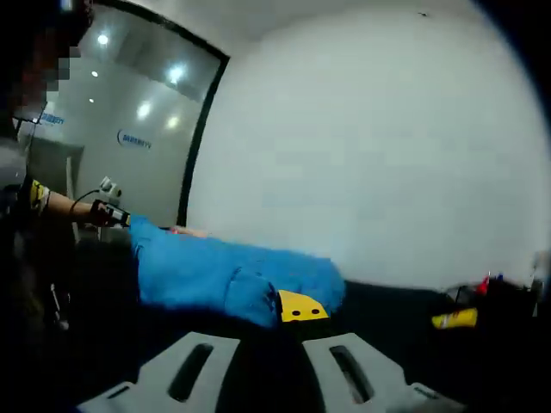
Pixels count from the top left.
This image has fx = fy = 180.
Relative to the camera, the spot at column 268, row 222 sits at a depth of 29.6 inches.
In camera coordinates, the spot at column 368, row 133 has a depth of 21.4 inches.
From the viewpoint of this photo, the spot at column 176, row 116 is 39.6 inches away.
